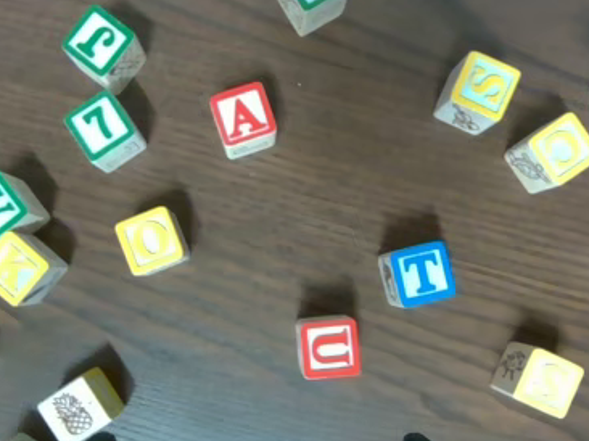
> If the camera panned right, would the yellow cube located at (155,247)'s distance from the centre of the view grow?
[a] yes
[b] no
a
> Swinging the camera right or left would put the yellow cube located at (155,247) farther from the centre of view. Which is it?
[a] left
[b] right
b
